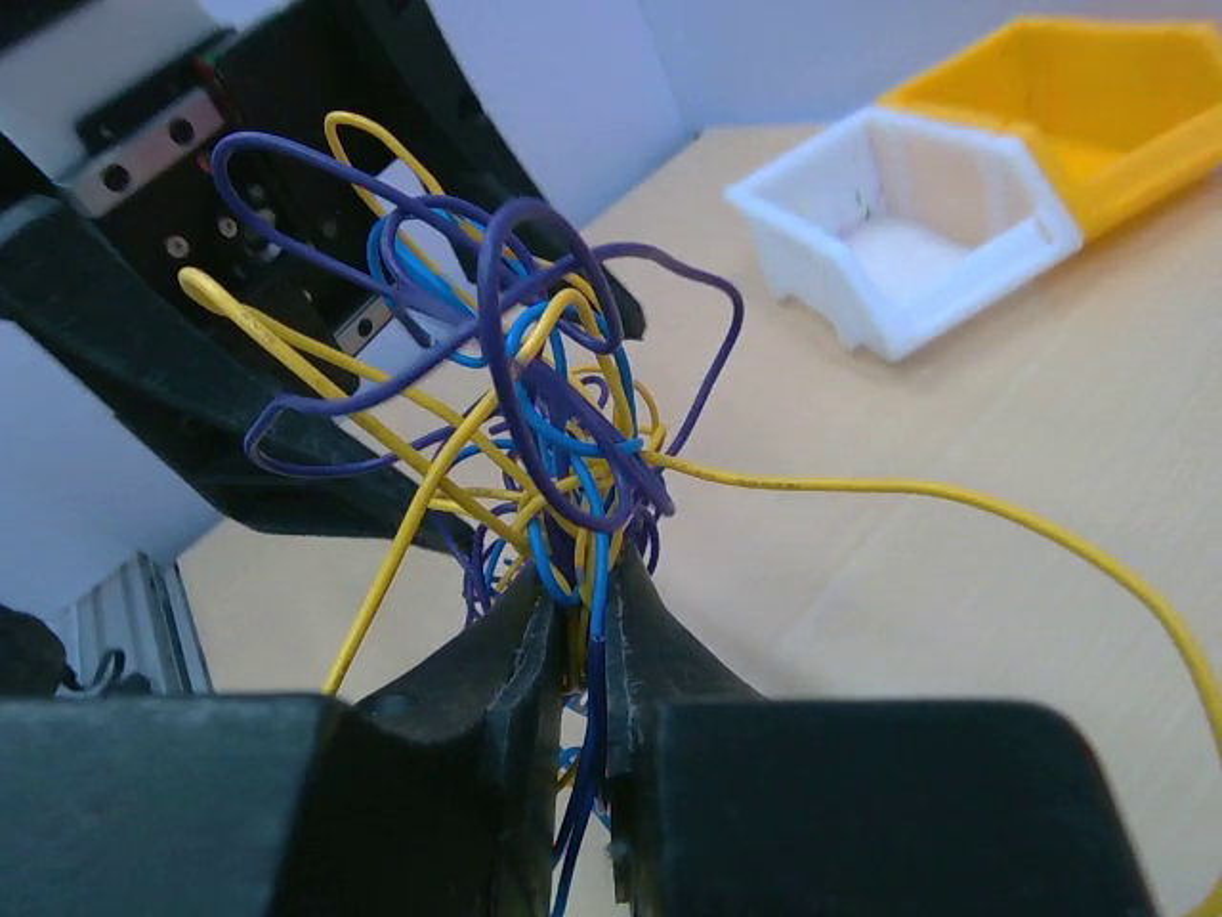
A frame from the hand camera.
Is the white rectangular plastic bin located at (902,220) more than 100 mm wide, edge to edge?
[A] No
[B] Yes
[B] Yes
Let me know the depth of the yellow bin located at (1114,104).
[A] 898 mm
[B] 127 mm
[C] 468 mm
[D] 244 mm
[C] 468 mm
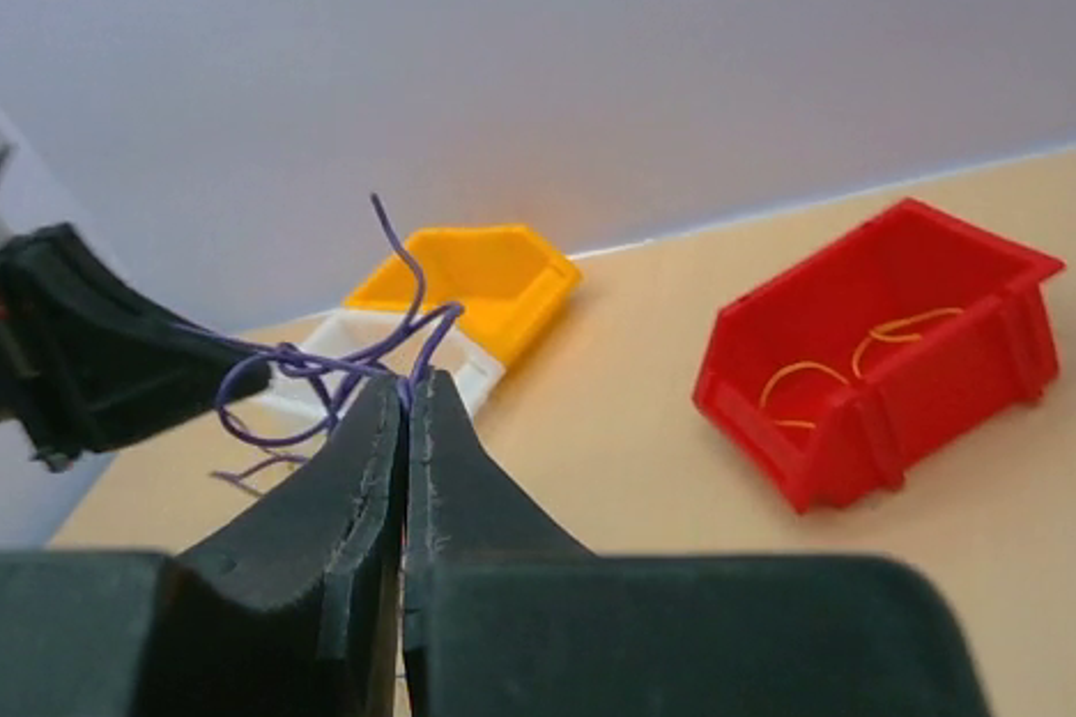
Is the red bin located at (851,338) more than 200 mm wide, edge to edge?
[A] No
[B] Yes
[A] No
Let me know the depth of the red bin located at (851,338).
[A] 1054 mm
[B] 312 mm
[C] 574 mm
[C] 574 mm
